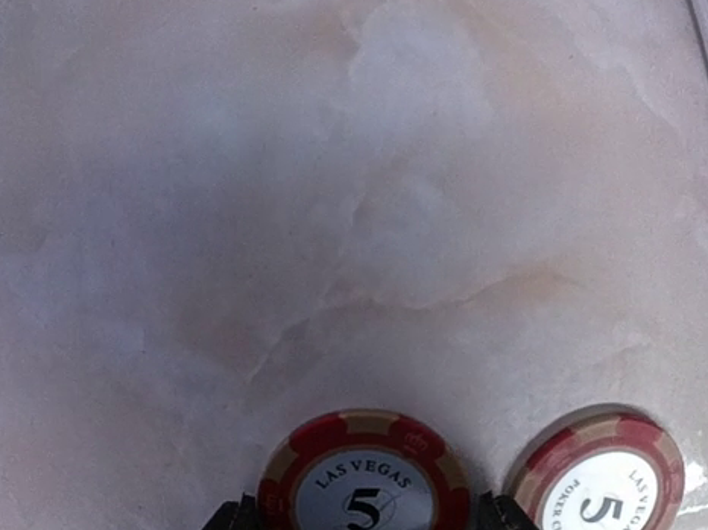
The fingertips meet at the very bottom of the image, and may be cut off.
The lateral and vertical move bringing the gripper in line with the chip at pixel x=363, y=500 is 0.1 cm left and 0.6 cm up.
